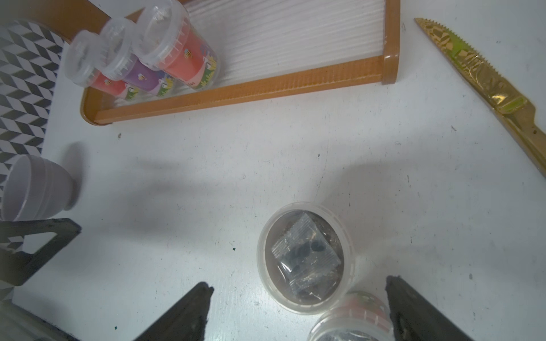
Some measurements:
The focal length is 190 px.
Check: the surface at (162, 234) nearer than 18 centimetres to camera? (Y/N)
Answer:
N
Which is the closer of the two, the surface at (174, 58) or the surface at (438, 22)?
Answer:
The surface at (438, 22)
What's the distance from my viewpoint to the surface at (417, 157)? No need to be exact.
Answer:
17 centimetres
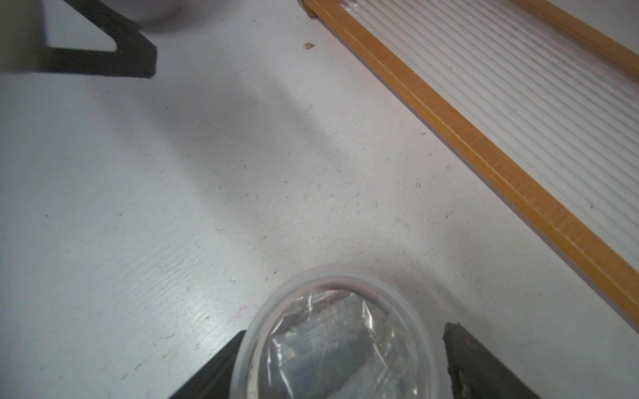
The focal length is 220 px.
Check: the surface at (454, 185) nearer than 33 centimetres to camera? (Y/N)
Answer:
Y
What's the distance from my viewpoint to the surface at (71, 348)? No need to be exact.
Answer:
13 centimetres
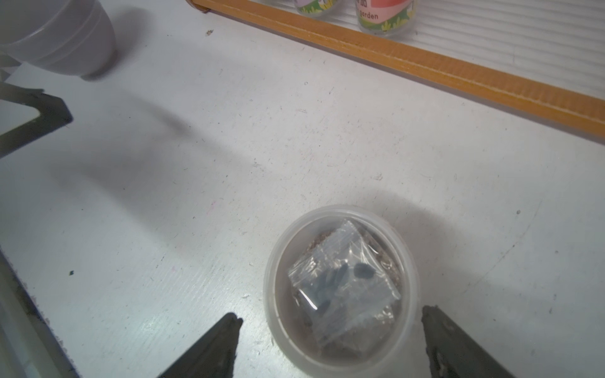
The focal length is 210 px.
Check: the surface at (162, 132) nearer than 10 centimetres to camera? (Y/N)
Answer:
N
What's the distance from my viewpoint to the surface at (121, 203)? No need to be exact.
Answer:
21 centimetres
